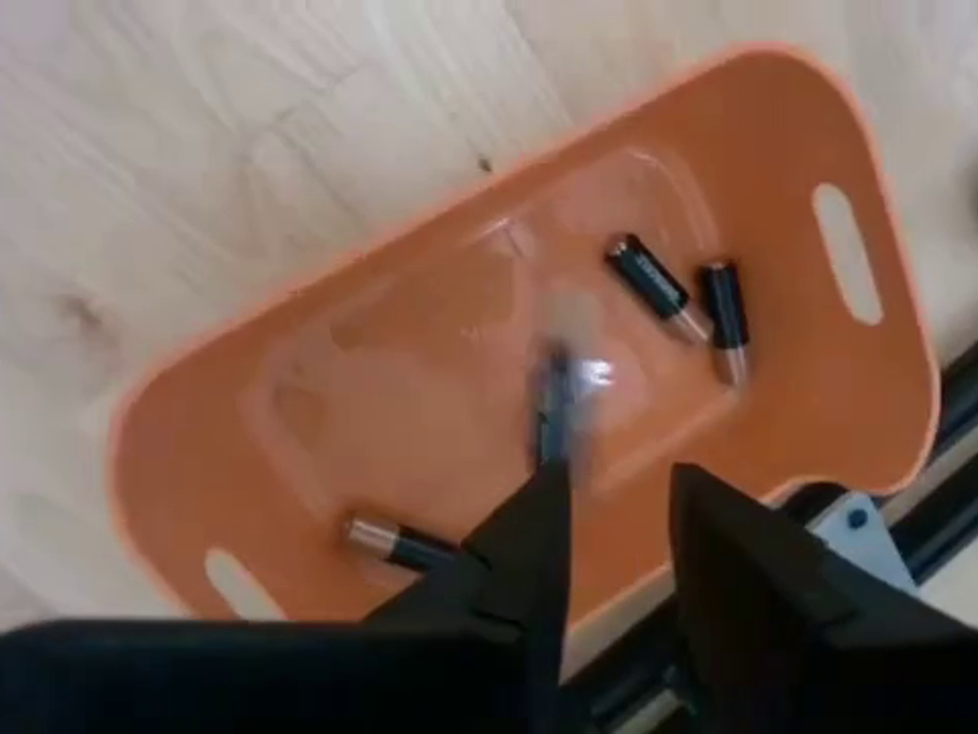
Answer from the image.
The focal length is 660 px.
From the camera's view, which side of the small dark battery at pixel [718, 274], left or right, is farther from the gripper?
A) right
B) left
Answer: A) right
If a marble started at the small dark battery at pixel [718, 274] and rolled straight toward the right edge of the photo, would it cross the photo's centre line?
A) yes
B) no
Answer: B) no
